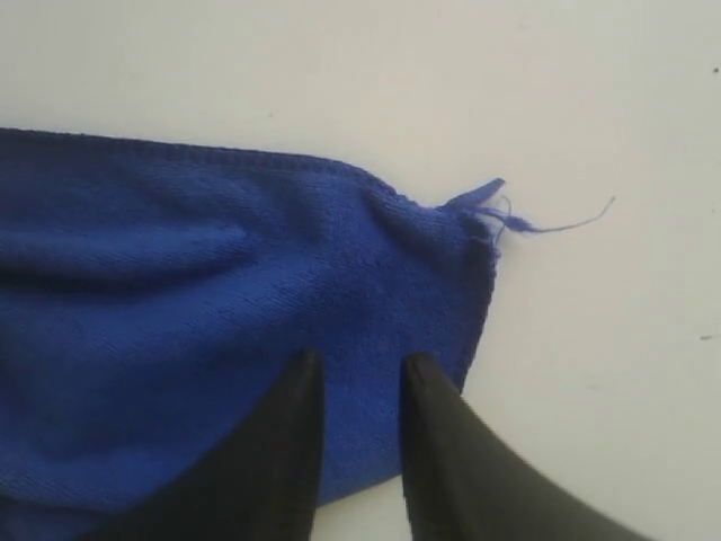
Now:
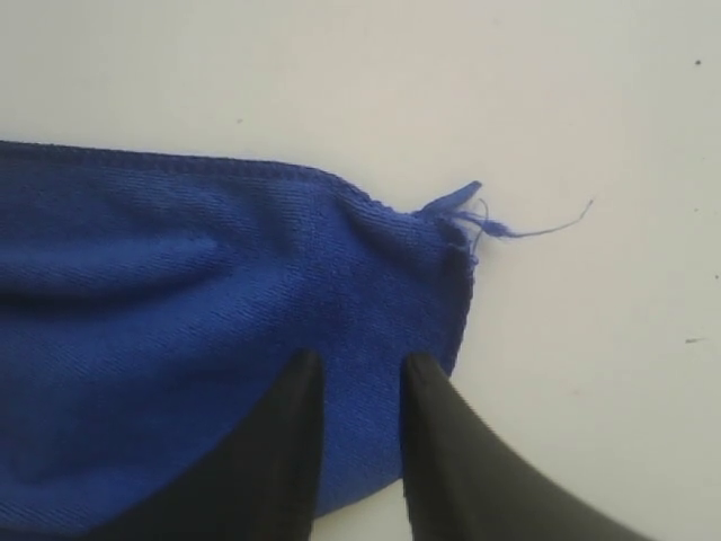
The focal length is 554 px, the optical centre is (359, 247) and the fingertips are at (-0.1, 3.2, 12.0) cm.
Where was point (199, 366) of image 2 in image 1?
[227, 350]
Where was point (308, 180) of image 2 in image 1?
[336, 173]
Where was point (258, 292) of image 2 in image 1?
[285, 279]
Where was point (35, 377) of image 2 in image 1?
[66, 354]
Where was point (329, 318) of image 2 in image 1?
[353, 306]
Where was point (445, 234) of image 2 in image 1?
[468, 228]
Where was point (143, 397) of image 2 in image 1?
[172, 378]
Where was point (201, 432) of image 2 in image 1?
[226, 414]
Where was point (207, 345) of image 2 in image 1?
[236, 329]
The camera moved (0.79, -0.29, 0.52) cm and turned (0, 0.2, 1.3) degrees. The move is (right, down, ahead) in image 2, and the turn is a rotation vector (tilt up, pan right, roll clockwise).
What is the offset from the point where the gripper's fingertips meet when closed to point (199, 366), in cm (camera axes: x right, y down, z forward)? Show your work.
In image 1: (227, 350)
Lens distortion: small
Without the rotation = (227, 350) rotated by (0, -0.2, -1.3) degrees = (227, 353)
Parallax in x = 227 - 199 = 28 px
Pixels from centre = 227 - 359 = -132 px
Depth = (focal length * move right - pixels from centre * move ahead) / parallax = (554 * 0.79 - (-132) * 0.52) / 28 = (437.66 - (-68.64)) / 28 = 506.3 / 28 = 18.1 cm
Right of the camera = (x - centre x) * depth / focal length = (199 - 359) * 18.1 / 554 = -5.2 cm
Down from the camera = (y - centre y) * depth / focal length = (366 - 247) * 18.1 / 554 = 3.9 cm
From the fingertips = (right, down, depth) - fingertips = (-5.2, 3.9, 18.1) - (-0.1, 3.2, 12.0) = (-5.1, 0.7, 6.1) cm
Between the fingers? no
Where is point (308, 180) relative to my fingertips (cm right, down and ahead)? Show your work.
In image 1: (336, 173)
Lens distortion: small
Without the rotation = (336, 173) rotated by (0, -0.2, -1.3) degrees = (332, 174)
Parallax in x = 332 - 308 = 24 px
Pixels from centre = 332 - 359 = -27 px
Depth = (focal length * move right - pixels from centre * move ahead) / parallax = (554 * 0.79 - (-27) * 0.52) / 24 = (437.66 - (-14.04)) / 24 = 451.7 / 24 = 18.8 cm
Right of the camera = (x - centre x) * depth / focal length = (308 - 359) * 18.8 / 554 = -1.7 cm
Down from the camera = (y - centre y) * depth / focal length = (180 - 247) * 18.8 / 554 = -2.3 cm
From the fingertips = (right, down, depth) - fingertips = (-1.7, -2.3, 18.8) - (-0.1, 3.2, 12.0) = (-1.6, -5.5, 6.8) cm
Between the fingers? no
